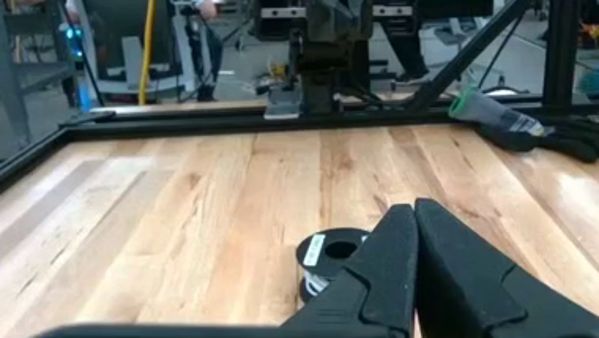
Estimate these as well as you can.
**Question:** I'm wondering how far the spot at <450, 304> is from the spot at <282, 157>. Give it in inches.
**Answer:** My estimate is 21.8 in.

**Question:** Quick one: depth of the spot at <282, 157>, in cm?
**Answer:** 62.8 cm.

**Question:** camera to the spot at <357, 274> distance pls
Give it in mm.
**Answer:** Looks like 71 mm.

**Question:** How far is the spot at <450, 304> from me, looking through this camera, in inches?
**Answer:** That's 3.0 in.

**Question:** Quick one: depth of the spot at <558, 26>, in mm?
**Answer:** Roughly 687 mm from the viewpoint.

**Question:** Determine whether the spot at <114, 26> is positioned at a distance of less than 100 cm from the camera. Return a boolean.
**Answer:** false

